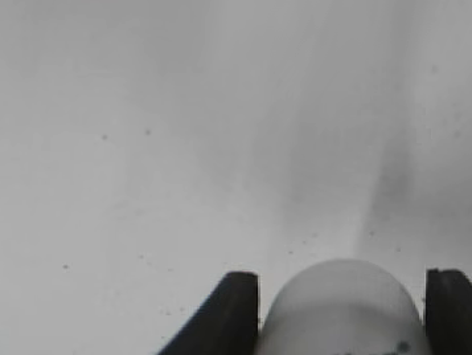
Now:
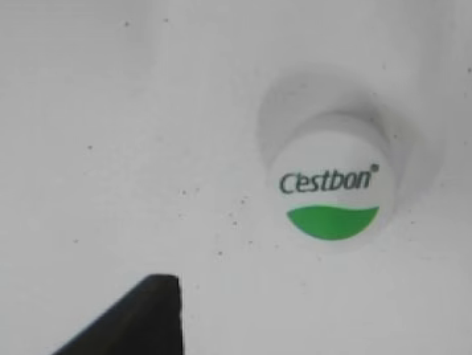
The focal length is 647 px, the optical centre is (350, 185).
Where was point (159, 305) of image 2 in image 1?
on the gripper
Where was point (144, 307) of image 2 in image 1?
on the gripper
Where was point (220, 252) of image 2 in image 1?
out of view
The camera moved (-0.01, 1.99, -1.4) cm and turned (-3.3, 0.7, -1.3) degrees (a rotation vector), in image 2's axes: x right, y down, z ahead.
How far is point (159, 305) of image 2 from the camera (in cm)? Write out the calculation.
Same point in image 1: it moves with the camera, so can't triangulate
Depth by eye ~ 10.5 cm
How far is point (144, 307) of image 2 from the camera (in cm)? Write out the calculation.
Same point in image 1: it moves with the camera, so can't triangulate
Depth by eye ~ 10.1 cm
